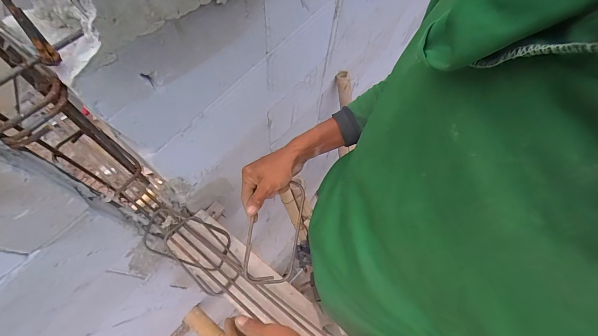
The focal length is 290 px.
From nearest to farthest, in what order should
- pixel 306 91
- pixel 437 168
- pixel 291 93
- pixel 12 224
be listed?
pixel 437 168 → pixel 12 224 → pixel 291 93 → pixel 306 91

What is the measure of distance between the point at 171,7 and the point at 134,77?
0.101 metres

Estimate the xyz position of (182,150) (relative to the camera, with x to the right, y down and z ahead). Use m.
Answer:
(-0.223, -0.034, 0.558)

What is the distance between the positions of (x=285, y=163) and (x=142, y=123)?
0.741 feet

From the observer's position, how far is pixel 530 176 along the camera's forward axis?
17.2 centimetres

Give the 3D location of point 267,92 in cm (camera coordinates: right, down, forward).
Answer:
(-7.5, -18.3, 70.4)

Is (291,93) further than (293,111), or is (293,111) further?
(293,111)

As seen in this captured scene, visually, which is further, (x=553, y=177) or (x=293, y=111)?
(x=293, y=111)

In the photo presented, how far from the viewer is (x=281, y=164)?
492 mm

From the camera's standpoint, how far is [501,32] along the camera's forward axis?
0.168 meters

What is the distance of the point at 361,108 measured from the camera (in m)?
0.498

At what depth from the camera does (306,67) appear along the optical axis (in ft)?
2.633

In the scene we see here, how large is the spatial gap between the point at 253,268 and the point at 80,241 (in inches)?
14.29

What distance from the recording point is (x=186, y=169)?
613mm

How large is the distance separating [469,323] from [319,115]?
3.237 ft

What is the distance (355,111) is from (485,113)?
12.31 inches

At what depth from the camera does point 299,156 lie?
0.499 metres

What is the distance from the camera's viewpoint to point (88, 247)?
516 mm

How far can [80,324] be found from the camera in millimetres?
652

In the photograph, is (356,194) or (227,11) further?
(227,11)

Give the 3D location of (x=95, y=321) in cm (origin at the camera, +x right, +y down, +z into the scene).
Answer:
(-48.5, 36.5, 69.8)

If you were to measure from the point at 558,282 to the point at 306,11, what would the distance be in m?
0.620

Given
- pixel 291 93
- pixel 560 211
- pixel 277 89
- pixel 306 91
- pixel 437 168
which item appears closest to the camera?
pixel 560 211
